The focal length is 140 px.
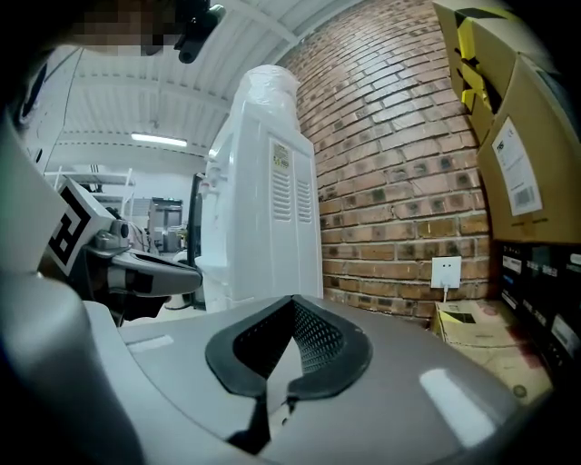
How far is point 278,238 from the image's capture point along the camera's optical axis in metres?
0.293

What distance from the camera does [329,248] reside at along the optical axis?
54.6 centimetres

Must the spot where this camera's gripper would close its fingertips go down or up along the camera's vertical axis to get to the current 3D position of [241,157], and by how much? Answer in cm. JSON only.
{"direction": "up", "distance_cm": 19.2}

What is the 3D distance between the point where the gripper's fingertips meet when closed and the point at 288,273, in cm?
20.3

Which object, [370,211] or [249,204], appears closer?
[249,204]

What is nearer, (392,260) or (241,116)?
(241,116)

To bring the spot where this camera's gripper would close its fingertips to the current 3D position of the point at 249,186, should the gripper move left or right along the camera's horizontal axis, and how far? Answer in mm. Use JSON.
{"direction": "left", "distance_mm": 76}

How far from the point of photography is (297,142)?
376 mm

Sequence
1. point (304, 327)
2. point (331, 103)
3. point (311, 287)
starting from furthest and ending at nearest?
point (331, 103) → point (311, 287) → point (304, 327)

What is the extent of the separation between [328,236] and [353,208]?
153 mm

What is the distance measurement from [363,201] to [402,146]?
232mm

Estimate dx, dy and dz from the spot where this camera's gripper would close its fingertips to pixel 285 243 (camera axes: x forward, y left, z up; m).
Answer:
(0.201, 0.008, 0.018)

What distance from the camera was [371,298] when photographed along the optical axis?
0.405 m

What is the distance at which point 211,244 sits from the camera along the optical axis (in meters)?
0.404

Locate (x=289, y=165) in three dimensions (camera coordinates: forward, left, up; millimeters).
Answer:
(341, 8, 164)

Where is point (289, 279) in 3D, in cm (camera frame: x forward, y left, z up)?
(30.4, 0.7, -11.7)

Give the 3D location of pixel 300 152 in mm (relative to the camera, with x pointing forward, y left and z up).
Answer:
(381, -23, 229)

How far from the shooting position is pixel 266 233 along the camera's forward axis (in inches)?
10.73

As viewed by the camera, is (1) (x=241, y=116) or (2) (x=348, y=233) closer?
(1) (x=241, y=116)

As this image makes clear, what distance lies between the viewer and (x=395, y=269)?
1.182ft

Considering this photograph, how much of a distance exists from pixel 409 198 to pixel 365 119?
0.358 metres

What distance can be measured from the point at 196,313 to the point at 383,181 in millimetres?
1292

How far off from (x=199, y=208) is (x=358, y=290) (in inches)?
44.21

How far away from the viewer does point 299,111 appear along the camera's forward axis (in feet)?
2.252

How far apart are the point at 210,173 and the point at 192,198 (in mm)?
846

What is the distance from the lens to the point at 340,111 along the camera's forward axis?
1.614 ft

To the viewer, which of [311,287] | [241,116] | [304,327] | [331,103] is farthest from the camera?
[331,103]
